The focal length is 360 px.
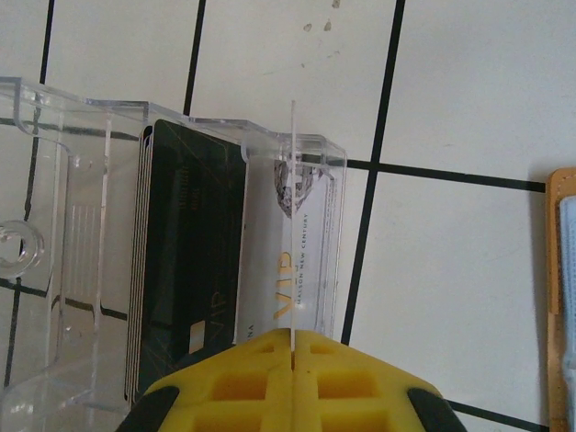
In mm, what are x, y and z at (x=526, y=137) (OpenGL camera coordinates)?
(100, 33, -151)

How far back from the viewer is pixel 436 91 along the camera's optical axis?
16.0 cm

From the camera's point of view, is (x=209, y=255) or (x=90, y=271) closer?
(x=209, y=255)

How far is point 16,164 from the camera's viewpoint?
21.9 cm

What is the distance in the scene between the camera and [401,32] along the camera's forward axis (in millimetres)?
164

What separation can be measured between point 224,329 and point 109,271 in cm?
9.1

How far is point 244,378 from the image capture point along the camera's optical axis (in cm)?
7.2

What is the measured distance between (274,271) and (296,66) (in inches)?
3.96

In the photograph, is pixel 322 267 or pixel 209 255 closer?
pixel 209 255

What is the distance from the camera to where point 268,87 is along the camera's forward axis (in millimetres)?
179

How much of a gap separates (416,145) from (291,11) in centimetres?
8.9

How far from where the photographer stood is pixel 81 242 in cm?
20.7

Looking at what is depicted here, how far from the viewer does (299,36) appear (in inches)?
6.90

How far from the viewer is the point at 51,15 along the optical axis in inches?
8.36

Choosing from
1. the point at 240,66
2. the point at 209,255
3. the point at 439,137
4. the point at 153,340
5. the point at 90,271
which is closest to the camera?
the point at 153,340

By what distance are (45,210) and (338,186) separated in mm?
174

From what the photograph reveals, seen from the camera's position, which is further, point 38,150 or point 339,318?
point 38,150

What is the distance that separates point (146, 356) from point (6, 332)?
0.173m

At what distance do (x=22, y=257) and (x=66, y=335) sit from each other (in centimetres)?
11.4

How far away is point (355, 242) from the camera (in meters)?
0.169

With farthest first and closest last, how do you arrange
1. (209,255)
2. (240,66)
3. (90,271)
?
(90,271), (240,66), (209,255)

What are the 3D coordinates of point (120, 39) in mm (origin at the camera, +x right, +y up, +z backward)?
(-93, 99, -200)

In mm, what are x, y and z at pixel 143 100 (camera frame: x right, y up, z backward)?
(-79, 63, -196)
